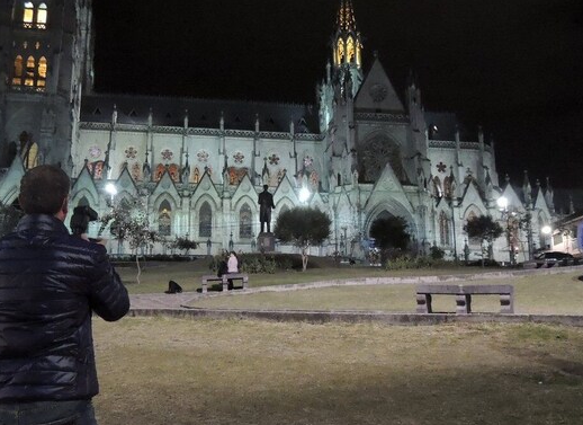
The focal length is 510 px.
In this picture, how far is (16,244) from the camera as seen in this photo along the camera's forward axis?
227 centimetres

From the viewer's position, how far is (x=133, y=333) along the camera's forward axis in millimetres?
10585

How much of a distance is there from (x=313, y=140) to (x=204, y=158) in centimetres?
1529

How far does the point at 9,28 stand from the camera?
183 ft

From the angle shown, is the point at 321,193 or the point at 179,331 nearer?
the point at 179,331

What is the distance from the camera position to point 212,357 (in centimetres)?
813

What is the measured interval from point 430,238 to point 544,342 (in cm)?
5042

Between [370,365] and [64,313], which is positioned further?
[370,365]

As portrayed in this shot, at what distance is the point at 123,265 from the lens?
4074 cm

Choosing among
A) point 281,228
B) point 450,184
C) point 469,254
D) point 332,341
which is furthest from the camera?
point 450,184

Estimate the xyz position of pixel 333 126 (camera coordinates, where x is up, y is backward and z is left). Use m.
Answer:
(10.80, -66.53, -5.17)

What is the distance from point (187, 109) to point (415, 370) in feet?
231

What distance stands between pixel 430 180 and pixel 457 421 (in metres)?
60.1

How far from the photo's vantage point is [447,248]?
59.6 meters

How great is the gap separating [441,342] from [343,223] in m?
48.1

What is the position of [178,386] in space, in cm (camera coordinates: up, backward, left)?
(-226, -639, 147)

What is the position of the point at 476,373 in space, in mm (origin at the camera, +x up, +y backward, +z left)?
(-2192, -7102, -2487)

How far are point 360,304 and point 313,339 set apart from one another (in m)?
5.69

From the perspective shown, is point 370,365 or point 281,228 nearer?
point 370,365

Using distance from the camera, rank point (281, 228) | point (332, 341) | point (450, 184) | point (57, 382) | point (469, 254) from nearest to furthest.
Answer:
1. point (57, 382)
2. point (332, 341)
3. point (281, 228)
4. point (469, 254)
5. point (450, 184)

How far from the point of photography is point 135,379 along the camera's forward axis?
6.74 meters

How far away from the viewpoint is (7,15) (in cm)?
5592

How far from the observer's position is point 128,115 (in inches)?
2746
